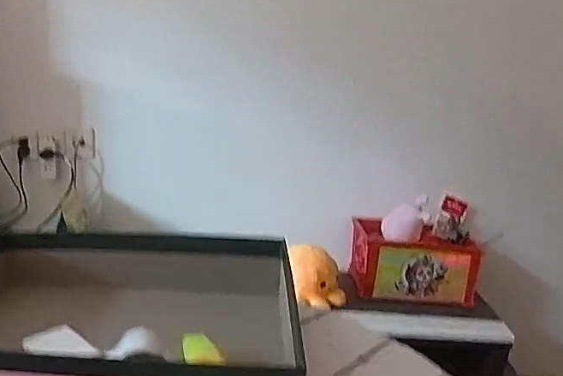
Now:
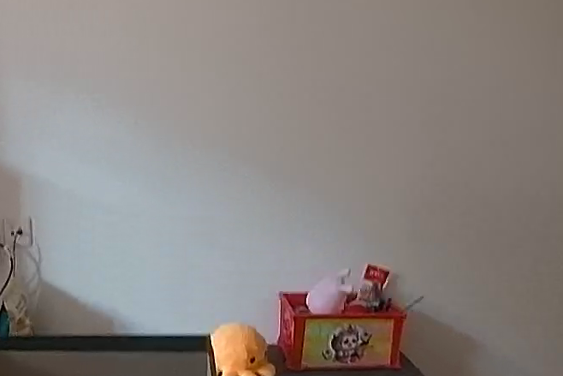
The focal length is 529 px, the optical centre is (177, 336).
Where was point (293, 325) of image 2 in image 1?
[367, 252]
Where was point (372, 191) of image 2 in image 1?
[453, 119]
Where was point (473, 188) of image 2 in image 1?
[557, 126]
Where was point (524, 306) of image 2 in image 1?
out of view
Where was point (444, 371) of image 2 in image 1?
[517, 315]
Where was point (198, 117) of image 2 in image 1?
[273, 30]
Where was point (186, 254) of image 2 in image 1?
[256, 171]
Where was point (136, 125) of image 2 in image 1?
[206, 35]
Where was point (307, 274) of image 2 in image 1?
[380, 200]
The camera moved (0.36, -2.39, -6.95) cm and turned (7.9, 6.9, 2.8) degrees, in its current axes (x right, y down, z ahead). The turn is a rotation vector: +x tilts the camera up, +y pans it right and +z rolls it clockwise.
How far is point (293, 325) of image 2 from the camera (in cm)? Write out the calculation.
Match in image 1: (367, 252)
Lens distortion: too large to triangulate
Depth: about 137.0 cm
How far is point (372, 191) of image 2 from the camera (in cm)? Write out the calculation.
Match in image 1: (453, 119)
Lens distortion: too large to triangulate
Depth: about 145.7 cm
